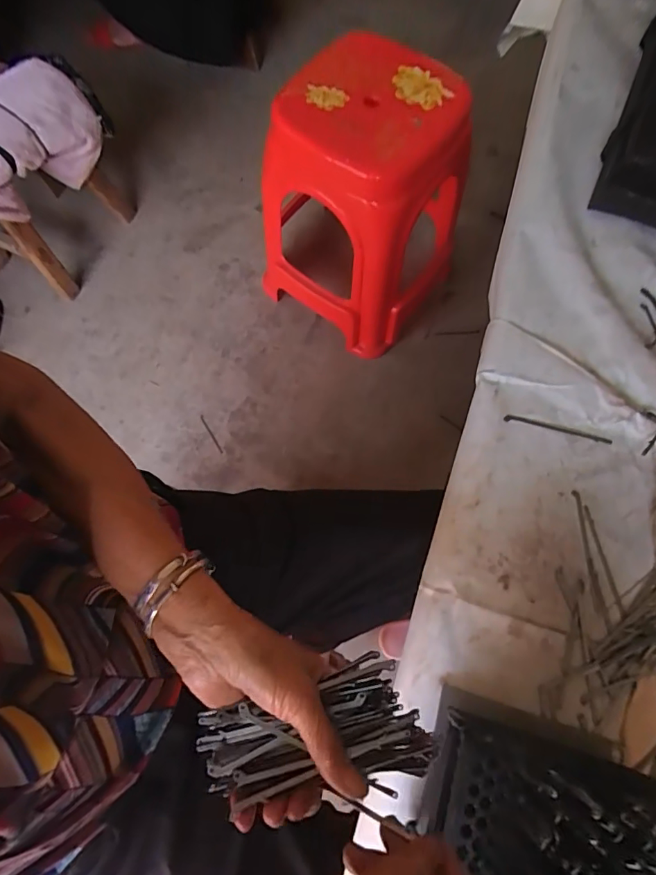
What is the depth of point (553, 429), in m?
0.465
